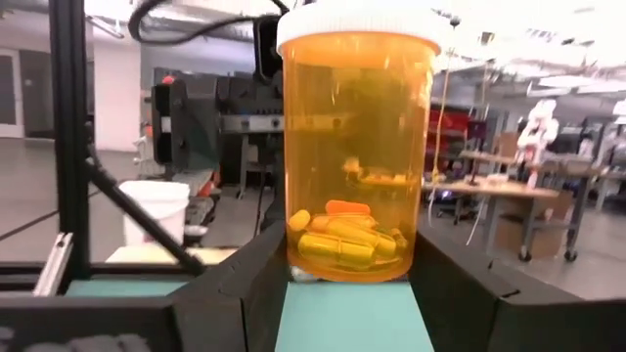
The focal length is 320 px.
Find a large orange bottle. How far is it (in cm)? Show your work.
Location: (356, 147)
Edge pixels: (285, 141), (425, 141)
Apparent size = 425 - 285 = 140 px
True size ≈ 3.9 cm
Depth = focal length × true size / apparent size = 320 × 3.9 / 140 = 8.9 cm
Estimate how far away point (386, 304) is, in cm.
59.4
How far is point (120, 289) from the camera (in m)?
0.546
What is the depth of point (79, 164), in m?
0.515
